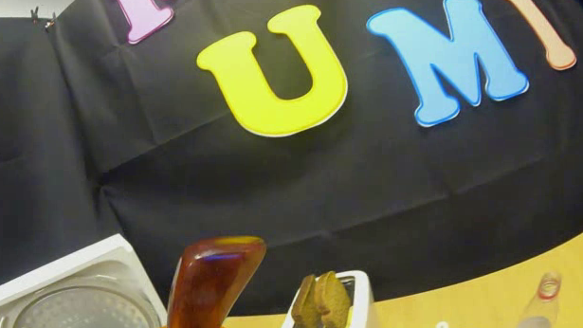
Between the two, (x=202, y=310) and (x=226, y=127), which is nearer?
(x=202, y=310)

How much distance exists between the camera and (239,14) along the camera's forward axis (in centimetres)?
68.7

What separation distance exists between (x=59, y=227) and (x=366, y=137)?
92.1 cm

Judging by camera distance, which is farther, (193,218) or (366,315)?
(193,218)

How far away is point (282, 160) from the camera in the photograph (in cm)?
72.6

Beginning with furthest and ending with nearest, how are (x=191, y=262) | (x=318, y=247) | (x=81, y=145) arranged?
(x=81, y=145)
(x=318, y=247)
(x=191, y=262)

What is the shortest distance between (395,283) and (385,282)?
2.9 centimetres

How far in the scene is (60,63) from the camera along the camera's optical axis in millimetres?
825

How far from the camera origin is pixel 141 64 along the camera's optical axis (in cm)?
75.7

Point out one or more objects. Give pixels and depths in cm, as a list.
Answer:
- glossy reddish-brown wooden spoon (204, 306): 8.5 cm

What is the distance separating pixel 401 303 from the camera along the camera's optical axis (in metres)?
0.566

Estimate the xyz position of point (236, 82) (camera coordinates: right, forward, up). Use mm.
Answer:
(-121, 713, 223)

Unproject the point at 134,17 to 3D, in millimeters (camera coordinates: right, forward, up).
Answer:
(-420, 742, 525)

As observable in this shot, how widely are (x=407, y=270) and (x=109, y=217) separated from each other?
88.8 cm

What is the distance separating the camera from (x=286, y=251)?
2.458ft

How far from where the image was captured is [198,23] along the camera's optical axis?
2.333ft

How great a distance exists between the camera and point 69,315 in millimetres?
223

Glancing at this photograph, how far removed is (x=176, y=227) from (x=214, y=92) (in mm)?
438
